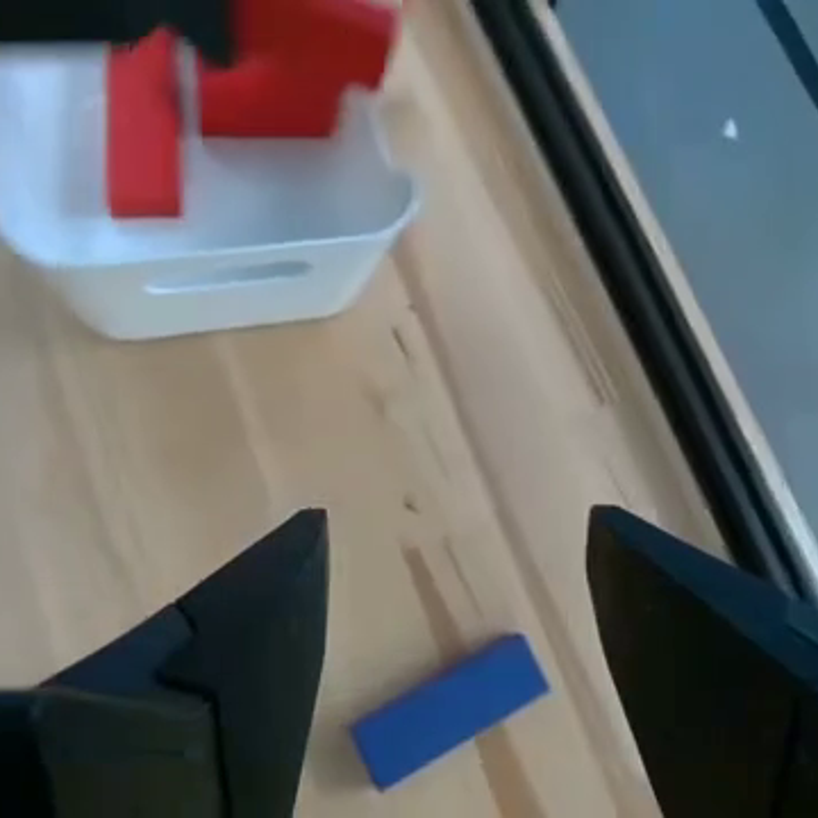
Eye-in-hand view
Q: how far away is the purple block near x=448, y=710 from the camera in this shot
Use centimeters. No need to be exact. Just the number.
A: 28
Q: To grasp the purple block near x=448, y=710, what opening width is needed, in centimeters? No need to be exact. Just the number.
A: 3
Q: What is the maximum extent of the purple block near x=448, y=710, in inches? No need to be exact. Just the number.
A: 3
